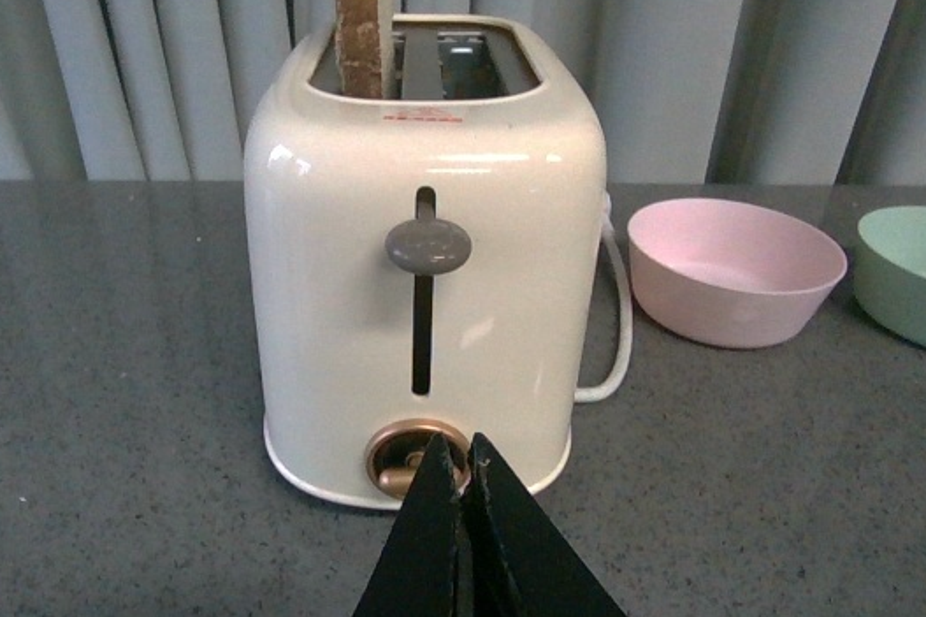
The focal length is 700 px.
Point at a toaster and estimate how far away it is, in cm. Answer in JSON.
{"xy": [426, 220], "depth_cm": 19.7}
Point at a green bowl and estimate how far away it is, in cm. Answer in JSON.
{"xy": [898, 268], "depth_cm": 37.4}
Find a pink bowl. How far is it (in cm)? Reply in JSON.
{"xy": [700, 285], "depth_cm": 36.2}
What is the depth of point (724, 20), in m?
0.51
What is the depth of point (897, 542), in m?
0.27
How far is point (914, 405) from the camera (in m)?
0.34
